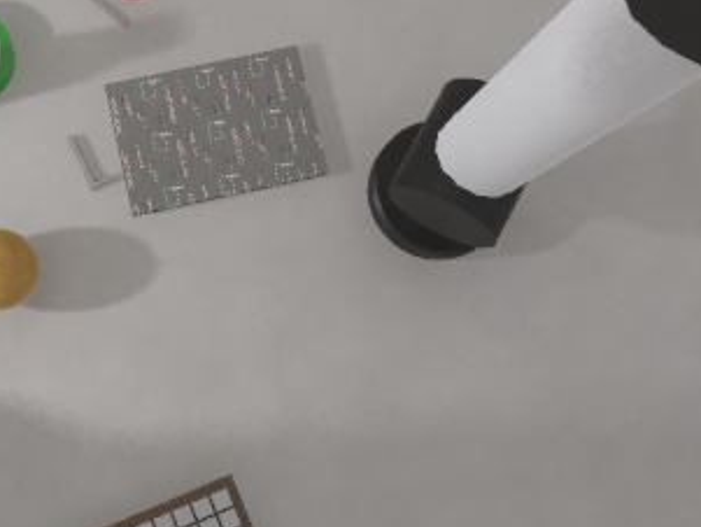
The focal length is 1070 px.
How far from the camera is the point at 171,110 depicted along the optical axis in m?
1.053

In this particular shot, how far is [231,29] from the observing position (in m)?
1.088

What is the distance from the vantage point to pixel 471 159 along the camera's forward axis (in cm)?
85.3

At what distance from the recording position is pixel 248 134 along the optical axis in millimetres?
1063

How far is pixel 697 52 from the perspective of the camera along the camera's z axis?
0.522 metres

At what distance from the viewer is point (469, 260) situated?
109.4cm
